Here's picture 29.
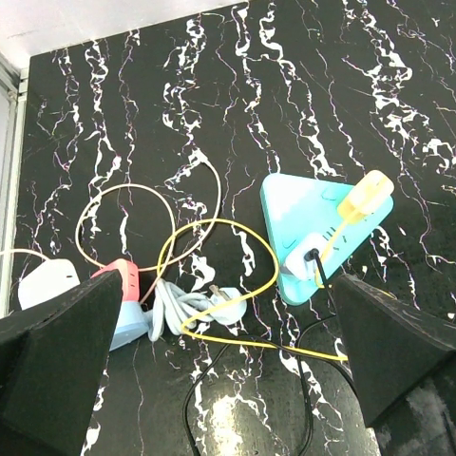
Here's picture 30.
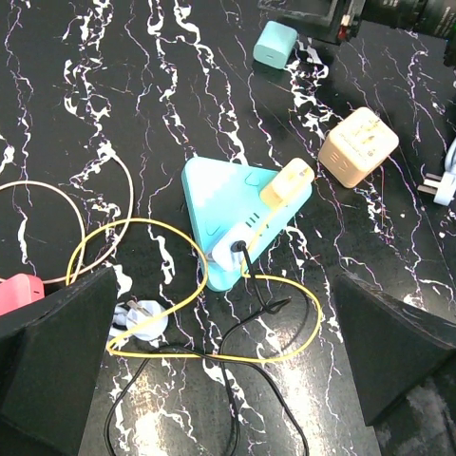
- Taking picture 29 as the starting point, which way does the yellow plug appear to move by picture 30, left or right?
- Left
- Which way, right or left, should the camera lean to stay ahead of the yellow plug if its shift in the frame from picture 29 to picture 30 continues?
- Left
